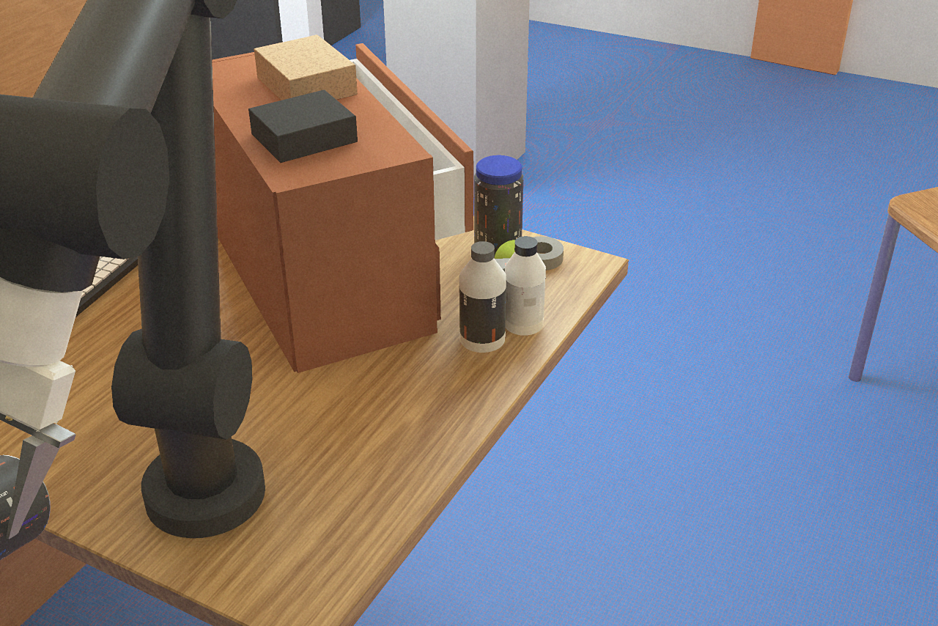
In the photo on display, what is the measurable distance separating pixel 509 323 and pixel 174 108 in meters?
0.625

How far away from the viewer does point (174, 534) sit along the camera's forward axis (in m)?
1.255

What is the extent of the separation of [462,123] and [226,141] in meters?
1.685

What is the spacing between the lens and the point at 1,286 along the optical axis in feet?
2.535

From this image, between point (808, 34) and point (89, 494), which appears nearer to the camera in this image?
point (89, 494)

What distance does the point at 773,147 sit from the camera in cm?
349.9

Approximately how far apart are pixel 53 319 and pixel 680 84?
10.916 ft

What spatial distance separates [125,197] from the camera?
2.508 feet

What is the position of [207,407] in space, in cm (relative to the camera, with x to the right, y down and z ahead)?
(-26.4, 9.6, 115.5)

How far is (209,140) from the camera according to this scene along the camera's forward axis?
3.625 ft

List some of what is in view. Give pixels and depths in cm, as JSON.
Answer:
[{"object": "jar", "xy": [498, 200], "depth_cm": 164.5}]

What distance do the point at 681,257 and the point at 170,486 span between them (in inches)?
78.03

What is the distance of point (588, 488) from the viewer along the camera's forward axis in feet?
7.593

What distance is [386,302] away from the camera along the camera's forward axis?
149.3 centimetres

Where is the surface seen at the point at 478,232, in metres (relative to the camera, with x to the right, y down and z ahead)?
(0.015, -0.119, 1.694)

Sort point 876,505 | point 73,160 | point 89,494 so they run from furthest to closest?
1. point 876,505
2. point 89,494
3. point 73,160

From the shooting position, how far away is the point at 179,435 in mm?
1202

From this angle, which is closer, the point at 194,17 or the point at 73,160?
the point at 73,160
